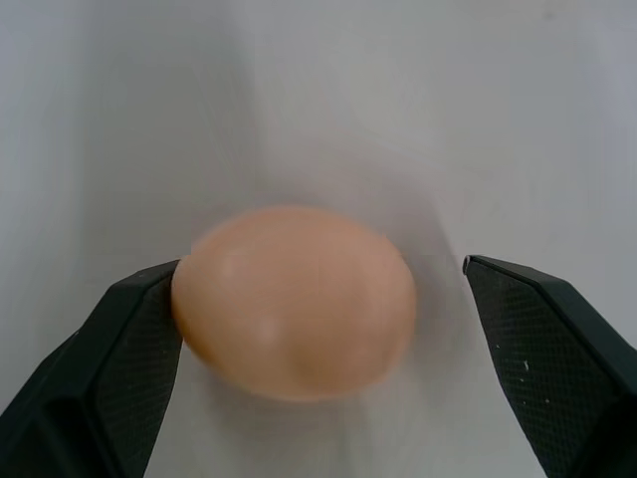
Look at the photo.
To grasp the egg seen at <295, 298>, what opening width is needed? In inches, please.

2.0

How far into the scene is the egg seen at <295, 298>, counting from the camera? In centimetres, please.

7.4

